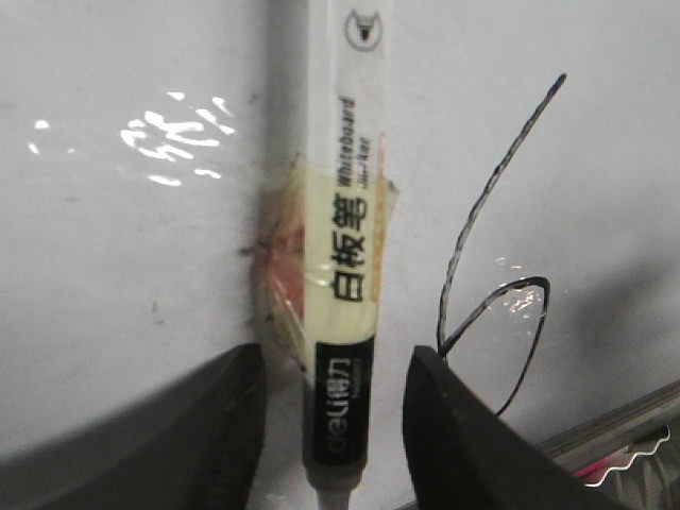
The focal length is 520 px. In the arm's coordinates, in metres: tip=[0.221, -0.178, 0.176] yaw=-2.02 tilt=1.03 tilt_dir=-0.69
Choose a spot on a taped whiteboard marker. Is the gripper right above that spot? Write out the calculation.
Taped whiteboard marker: pixel (345, 267)
Going straight down, the gripper lands at: (338, 382)
Gap right in the picture ≈ -0.011 m
Gap up in the picture ≈ 0.013 m
Picture right, in the arm's axes = (cos(yaw), sin(yaw)) = (cos(-2.02), sin(-2.02)) = (-0.434, -0.901)
Picture up, in the arm's axes = (-sin(yaw), cos(yaw)) = (0.901, -0.434)
Move = gap right × picture right + gap up × picture up = -0.011 × (-0.434, -0.901) + 0.013 × (0.901, -0.434) = (0.016, 0.004) m
New position = tip + move = (0.221, -0.178) + (0.016, 0.004) = (0.237, -0.174) m
Distance to move = √(0.016² + 0.004²) = 0.016 m
Lined up (within 0.02 m)? 0.016 < 0.02, so yes
